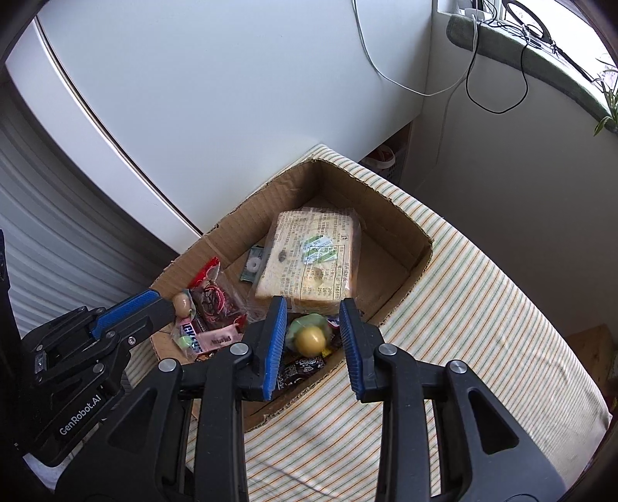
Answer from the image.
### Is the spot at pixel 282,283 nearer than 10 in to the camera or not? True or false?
True.

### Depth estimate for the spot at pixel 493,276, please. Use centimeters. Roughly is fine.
21

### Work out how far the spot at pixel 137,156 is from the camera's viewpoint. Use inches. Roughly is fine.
7

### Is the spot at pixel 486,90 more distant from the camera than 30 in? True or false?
False.

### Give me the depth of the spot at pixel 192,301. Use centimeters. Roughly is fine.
22

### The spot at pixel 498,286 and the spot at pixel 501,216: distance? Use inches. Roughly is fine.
18

